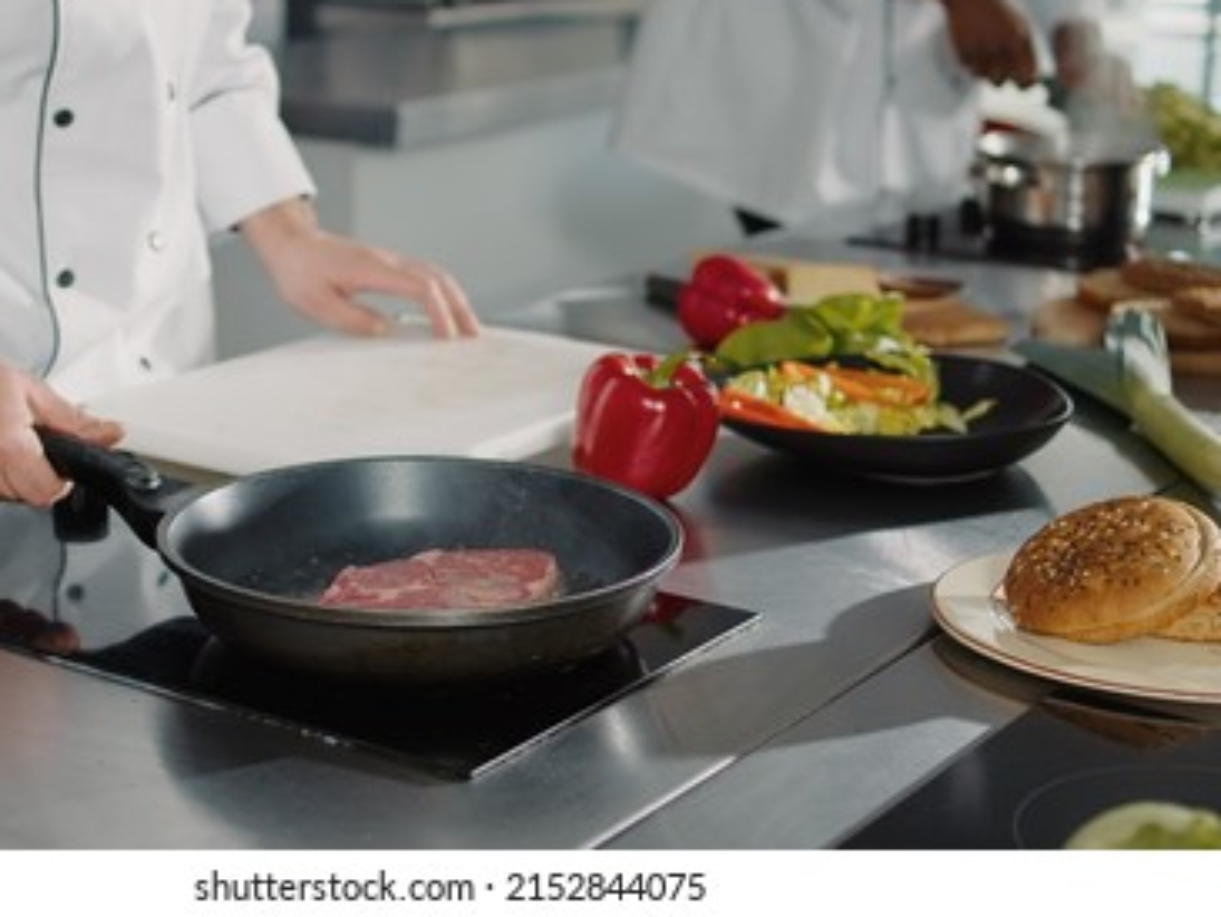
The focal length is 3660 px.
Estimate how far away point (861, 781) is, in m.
1.83
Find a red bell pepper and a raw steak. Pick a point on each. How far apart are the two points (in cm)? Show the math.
Red bell pepper: pixel (643, 423), depth ≈ 225.1 cm
Raw steak: pixel (449, 580), depth ≈ 198.0 cm
Offset across the image ≈ 14.8 cm
Depth offset = 225.1 - 198.0 = 27.1 cm
Straight-line distance = sqrt(offset across the image^2 + depth offset^2) = sqrt(14.8^2 + 27.1^2) = 30.9 cm
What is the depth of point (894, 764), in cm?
185.3
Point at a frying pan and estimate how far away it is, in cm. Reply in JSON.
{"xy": [389, 520], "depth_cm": 207.6}
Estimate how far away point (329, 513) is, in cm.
208.0
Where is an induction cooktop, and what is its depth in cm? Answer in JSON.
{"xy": [178, 660], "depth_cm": 195.7}
